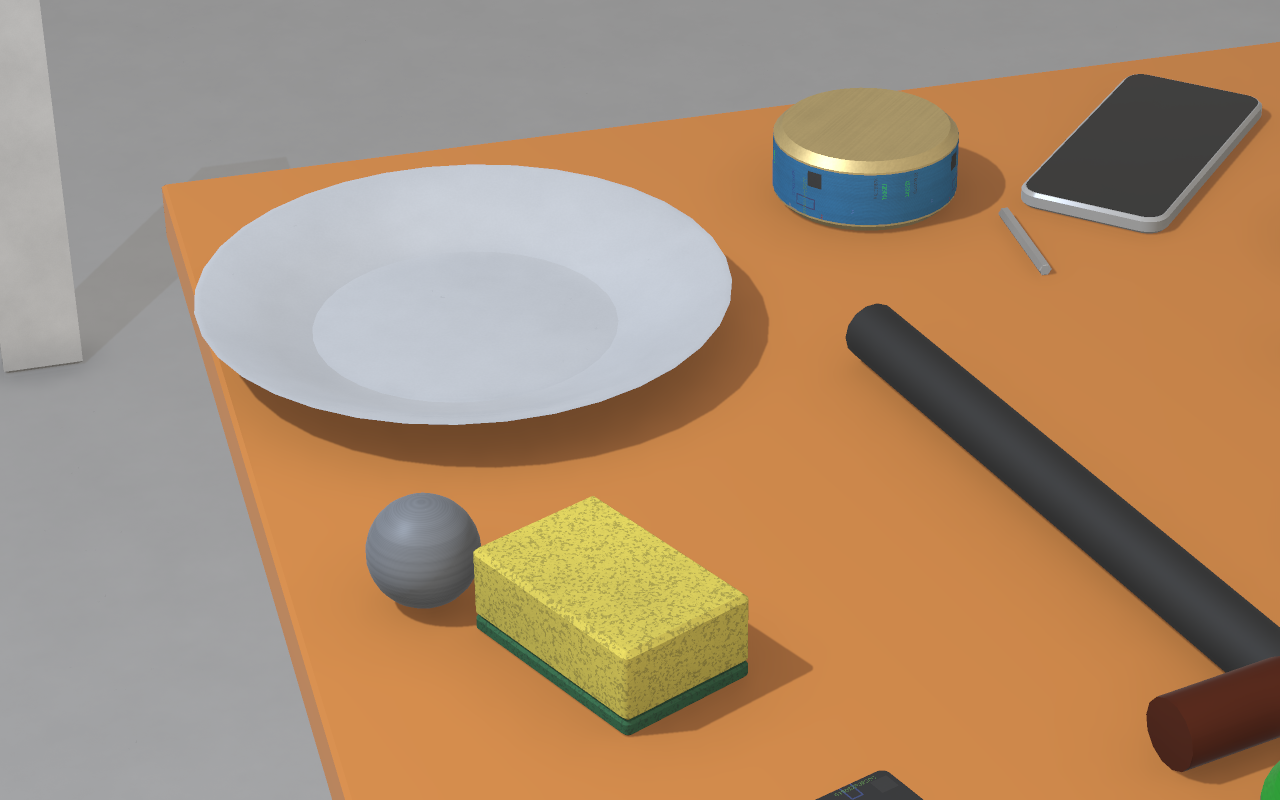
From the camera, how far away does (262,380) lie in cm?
125.6

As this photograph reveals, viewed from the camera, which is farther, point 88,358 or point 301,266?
point 88,358

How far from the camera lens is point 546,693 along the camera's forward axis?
1109 mm

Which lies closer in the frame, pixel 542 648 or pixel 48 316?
pixel 542 648

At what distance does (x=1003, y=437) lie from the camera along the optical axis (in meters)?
1.210

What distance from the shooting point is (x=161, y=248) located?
9.655ft

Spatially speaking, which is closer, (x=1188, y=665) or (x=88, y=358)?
(x=1188, y=665)

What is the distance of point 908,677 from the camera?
1.115 metres

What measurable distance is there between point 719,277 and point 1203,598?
11.73 inches

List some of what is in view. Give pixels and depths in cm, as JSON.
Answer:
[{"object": "can", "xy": [865, 158], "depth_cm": 139.3}, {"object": "plate", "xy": [462, 294], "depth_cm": 135.3}]

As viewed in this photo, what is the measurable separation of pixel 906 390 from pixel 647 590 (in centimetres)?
20.5

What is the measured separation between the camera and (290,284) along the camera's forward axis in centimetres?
135.1

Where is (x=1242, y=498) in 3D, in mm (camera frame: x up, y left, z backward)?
(-38, -235, -1213)

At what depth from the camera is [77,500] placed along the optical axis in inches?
101.01

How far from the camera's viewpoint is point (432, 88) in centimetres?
323.9

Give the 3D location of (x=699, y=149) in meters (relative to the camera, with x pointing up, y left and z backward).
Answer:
(0.119, -0.028, -1.481)

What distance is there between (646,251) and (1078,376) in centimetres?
20.1

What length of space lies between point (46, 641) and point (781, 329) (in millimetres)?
1201
